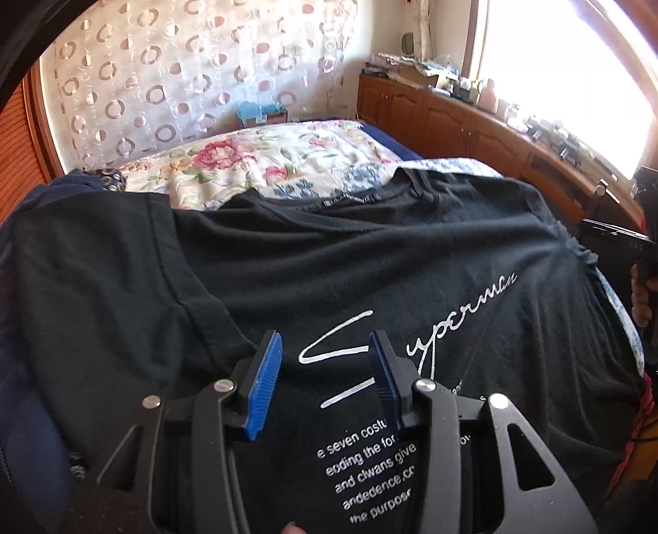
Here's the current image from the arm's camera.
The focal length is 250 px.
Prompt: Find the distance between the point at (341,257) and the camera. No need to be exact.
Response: approximately 18 centimetres

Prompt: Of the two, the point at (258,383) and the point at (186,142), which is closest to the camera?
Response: the point at (258,383)

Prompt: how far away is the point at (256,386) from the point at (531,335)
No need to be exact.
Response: approximately 19 centimetres

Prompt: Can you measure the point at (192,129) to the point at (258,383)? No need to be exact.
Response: approximately 195 centimetres

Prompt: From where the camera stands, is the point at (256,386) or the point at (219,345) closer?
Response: the point at (256,386)

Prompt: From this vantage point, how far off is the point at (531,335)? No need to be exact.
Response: approximately 14 centimetres

